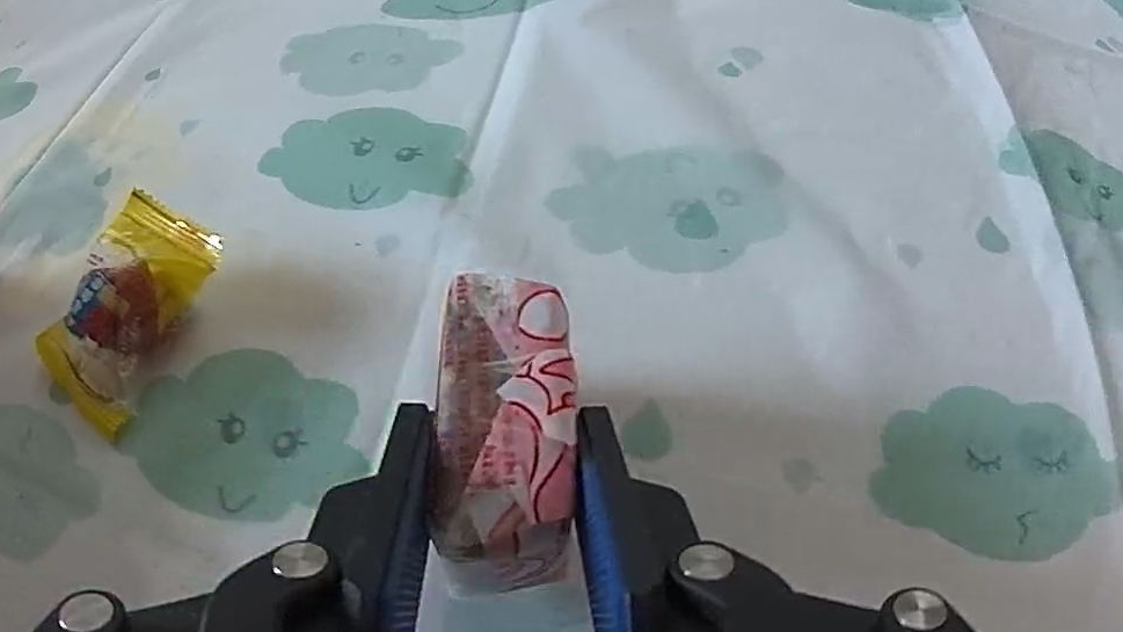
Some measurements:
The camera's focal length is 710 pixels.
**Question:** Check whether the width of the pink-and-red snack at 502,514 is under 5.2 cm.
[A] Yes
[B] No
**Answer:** [A] Yes

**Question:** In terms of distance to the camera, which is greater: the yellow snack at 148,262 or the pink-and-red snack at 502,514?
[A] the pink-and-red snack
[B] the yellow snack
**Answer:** [B] the yellow snack

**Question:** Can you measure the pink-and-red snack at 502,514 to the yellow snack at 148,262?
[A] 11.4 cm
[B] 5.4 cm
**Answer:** [A] 11.4 cm

